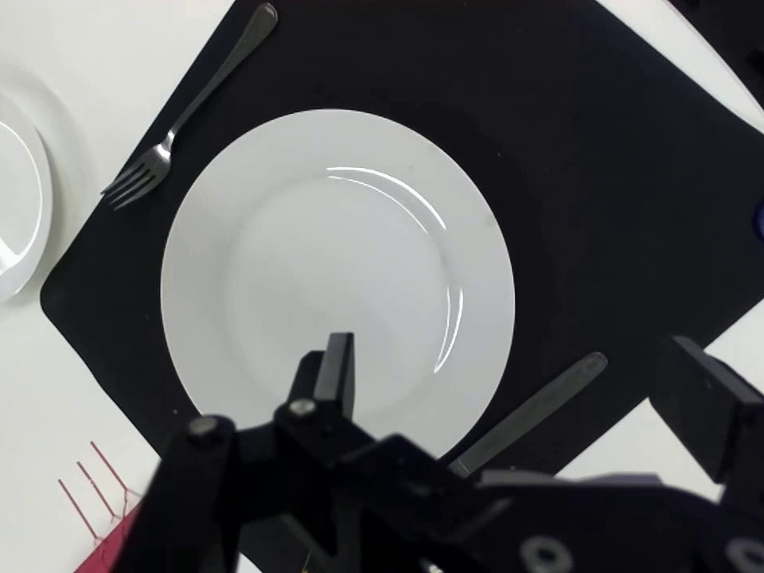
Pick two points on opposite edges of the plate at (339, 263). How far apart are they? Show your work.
Actual size ≈ 23.7 cm
Edge pixels: (165, 251), (513, 298)
Apparent size = √((513 - 165)² + (298 - 251)²) = 351 px
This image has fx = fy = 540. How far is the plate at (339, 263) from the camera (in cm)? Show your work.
Depth = focal length · actual size / apparent size = 540 · 23.7 / 351 = 36.5 cm
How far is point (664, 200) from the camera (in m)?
0.312
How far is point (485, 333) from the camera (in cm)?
32.8
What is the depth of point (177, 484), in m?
0.093
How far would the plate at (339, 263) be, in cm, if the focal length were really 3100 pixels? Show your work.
Depth = focal length · actual size / apparent size = 3100 · 23.7 / 351 = 209.3 cm
